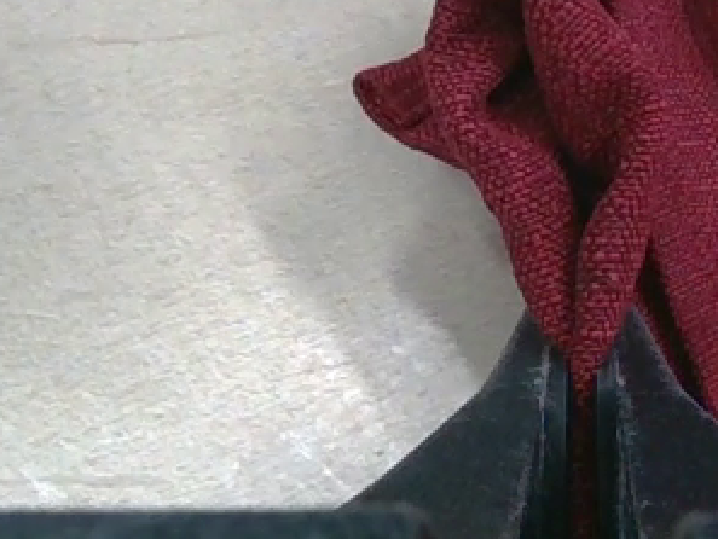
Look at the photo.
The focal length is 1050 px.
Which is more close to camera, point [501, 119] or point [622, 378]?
point [622, 378]
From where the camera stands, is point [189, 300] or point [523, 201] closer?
point [523, 201]
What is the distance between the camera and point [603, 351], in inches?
4.6 inches
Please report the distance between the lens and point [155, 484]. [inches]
5.9 inches
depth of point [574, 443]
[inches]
3.9 inches
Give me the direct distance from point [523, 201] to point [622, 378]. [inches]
1.0 inches
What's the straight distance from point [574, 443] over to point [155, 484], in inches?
2.8 inches
